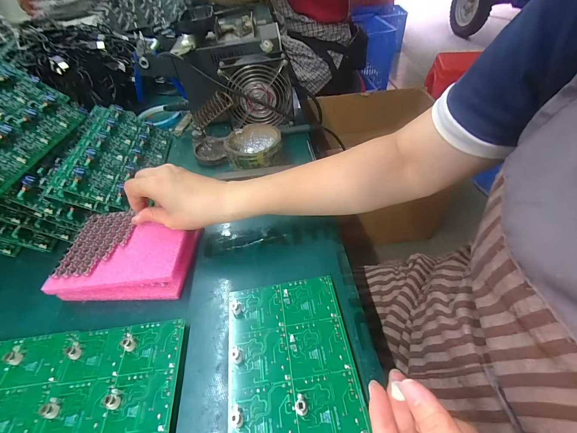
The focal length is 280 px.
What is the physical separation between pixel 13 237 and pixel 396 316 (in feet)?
1.629

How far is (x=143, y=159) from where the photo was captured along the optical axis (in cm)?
45.9

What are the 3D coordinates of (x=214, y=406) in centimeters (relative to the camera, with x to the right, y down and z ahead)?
(-6.2, 16.0, 23.6)

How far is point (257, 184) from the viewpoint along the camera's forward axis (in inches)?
12.75

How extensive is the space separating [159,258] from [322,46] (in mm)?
1006

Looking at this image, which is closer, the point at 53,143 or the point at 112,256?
the point at 112,256

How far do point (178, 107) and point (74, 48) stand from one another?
0.206 m

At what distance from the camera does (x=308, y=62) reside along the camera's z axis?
103.3 centimetres

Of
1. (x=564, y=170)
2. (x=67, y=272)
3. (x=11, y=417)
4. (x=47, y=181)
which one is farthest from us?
(x=47, y=181)

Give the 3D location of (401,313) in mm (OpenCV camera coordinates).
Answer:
(154, 132, 381)

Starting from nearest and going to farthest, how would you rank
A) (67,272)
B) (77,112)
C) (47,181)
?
(67,272) → (47,181) → (77,112)

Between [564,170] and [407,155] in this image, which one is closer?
[564,170]

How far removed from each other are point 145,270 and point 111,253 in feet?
0.175

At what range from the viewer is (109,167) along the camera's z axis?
16.05 inches

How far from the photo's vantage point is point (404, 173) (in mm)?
318

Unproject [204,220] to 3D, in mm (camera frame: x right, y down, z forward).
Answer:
(-94, 4, 311)

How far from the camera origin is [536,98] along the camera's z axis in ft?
0.631

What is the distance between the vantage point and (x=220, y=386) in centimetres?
24.6

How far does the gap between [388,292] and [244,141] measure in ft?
1.120

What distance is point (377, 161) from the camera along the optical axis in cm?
32.2

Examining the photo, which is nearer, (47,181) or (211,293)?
(211,293)

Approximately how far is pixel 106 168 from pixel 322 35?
0.908 meters

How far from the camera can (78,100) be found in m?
0.545
